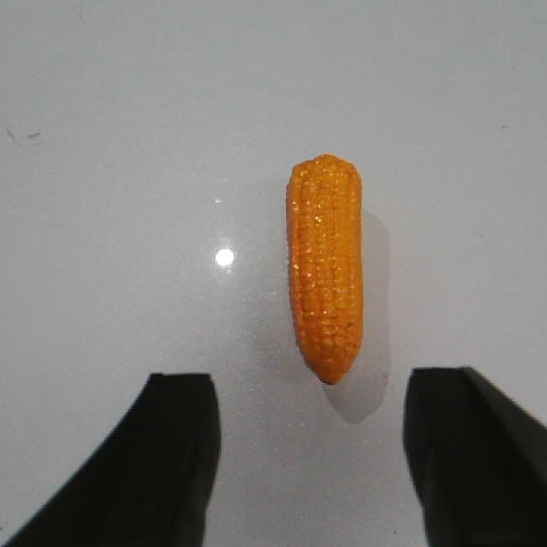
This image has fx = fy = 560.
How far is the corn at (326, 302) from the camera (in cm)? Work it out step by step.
Actual size ~ 13.5 cm
Edge pixels: (323, 155), (328, 383)
Size in the image = sqrt((328 - 323)**2 + (383 - 155)**2) = 228 px
Distance from the camera = focal length * actual size / size in the image = 560 * 13.5 / 228 = 33.2 cm
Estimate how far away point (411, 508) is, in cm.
28.1
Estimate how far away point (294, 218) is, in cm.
32.2
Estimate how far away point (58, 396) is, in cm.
33.7
